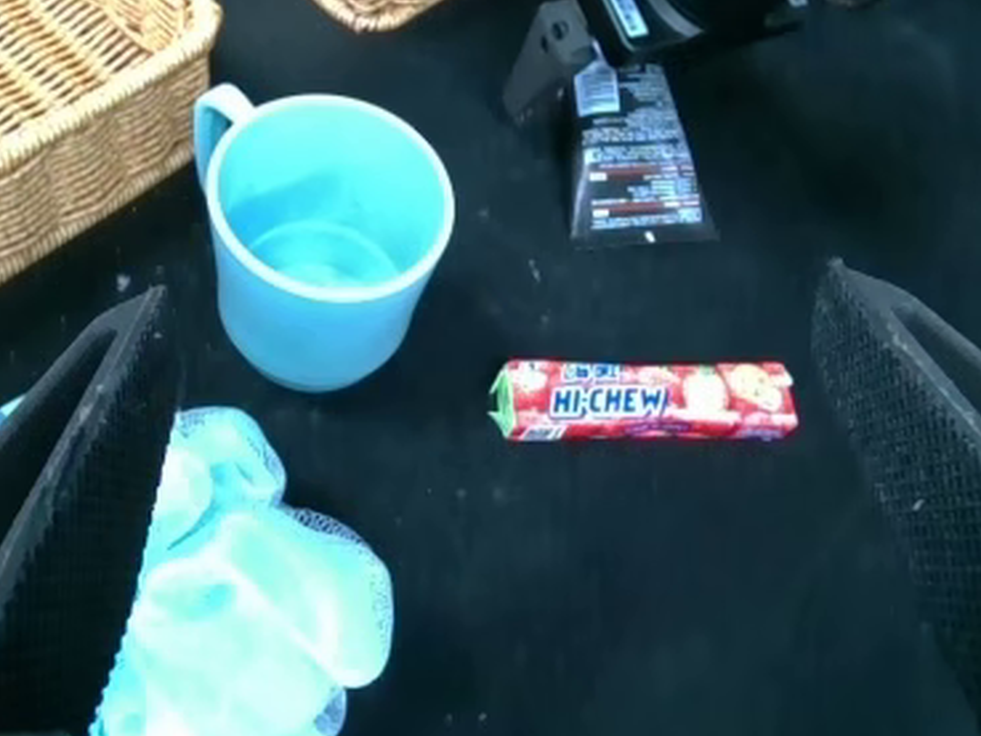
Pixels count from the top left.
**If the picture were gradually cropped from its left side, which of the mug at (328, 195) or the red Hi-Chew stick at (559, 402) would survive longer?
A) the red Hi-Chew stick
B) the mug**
A)

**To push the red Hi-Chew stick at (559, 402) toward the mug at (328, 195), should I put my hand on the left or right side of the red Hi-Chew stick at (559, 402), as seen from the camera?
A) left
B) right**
B)

